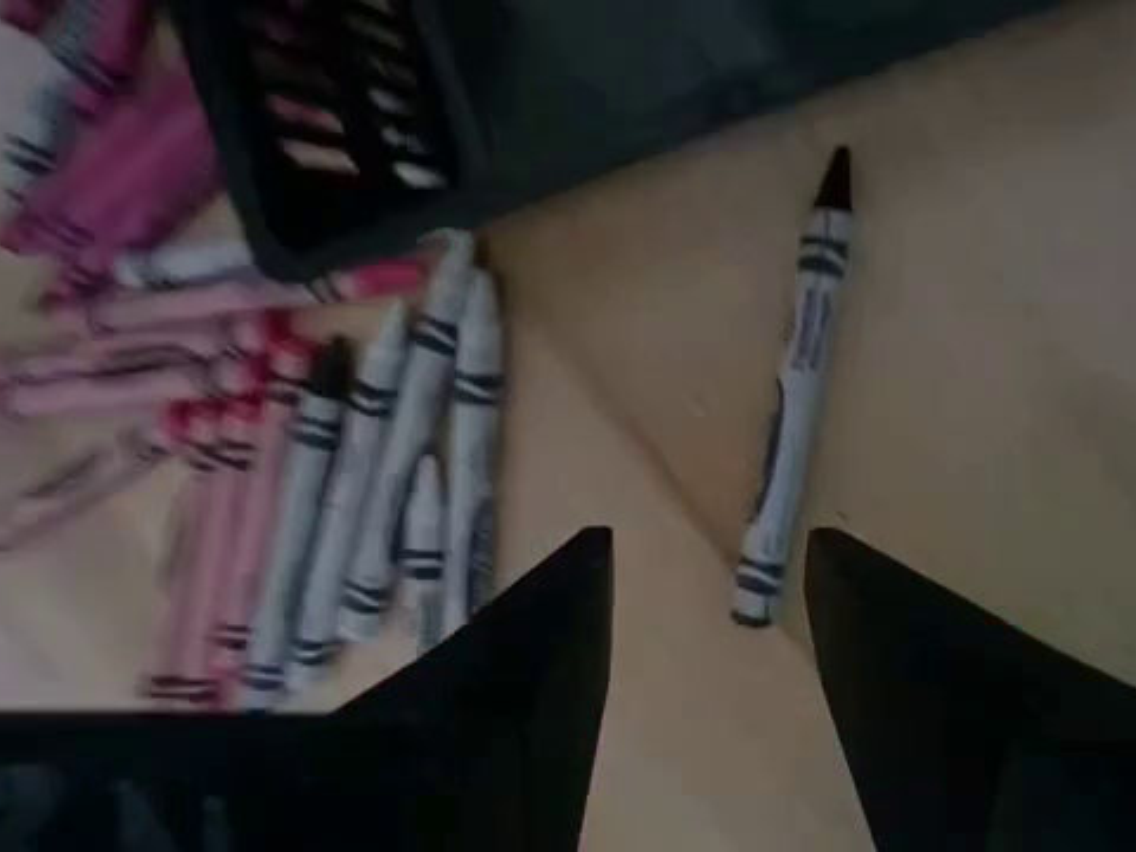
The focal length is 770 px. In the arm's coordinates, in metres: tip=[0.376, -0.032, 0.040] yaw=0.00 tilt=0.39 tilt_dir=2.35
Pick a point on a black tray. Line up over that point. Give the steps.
Black tray: pixel (595, 69)
Spot straight below the gripper: (760, 514)
Offset right in the picture ≈ -0.032 m
Offset up in the picture ≈ 0.086 m
Picture right, in the arm's axes = (cos(yaw), sin(yaw)) = (cos(0.00), sin(0.00)) = (1.000, 0.000)
Picture up, in the arm's axes = (-sin(yaw), cos(yaw)) = (0.000, 1.000)
Move = offset right * picture right + offset up * picture up = -0.032 * (1.000, 0.000) + 0.086 * (0.000, 1.000) = (-0.032, 0.086) m
Target = tip + move = (0.376, -0.032) + (-0.032, 0.086) = (0.344, 0.054) m
Length of the move = sqrt((-0.032)^2 + 0.086^2) = 0.092 m
Already lined up (within 0.02 m)? 0.092 >= 0.02, so no
